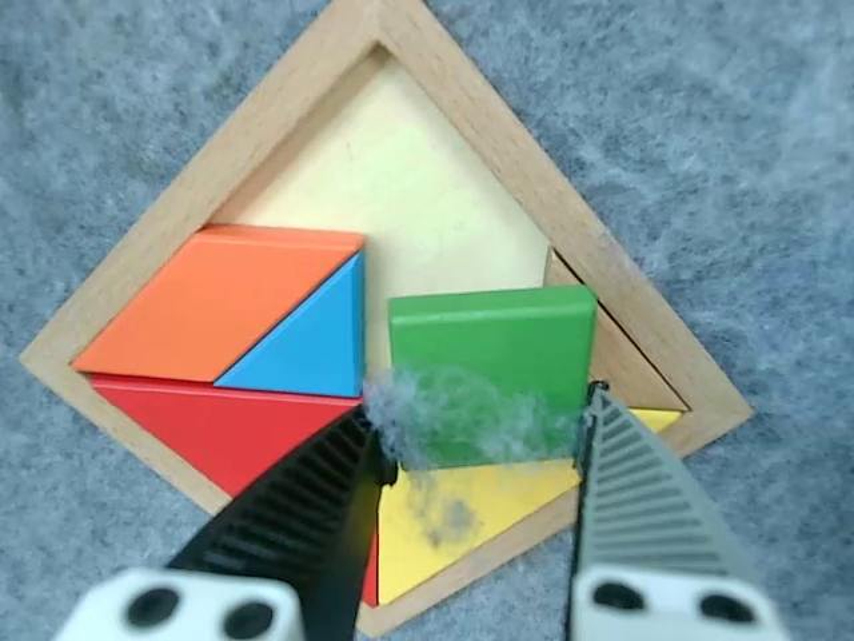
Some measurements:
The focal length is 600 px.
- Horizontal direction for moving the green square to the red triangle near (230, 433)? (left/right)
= left
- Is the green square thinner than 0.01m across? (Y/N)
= N.
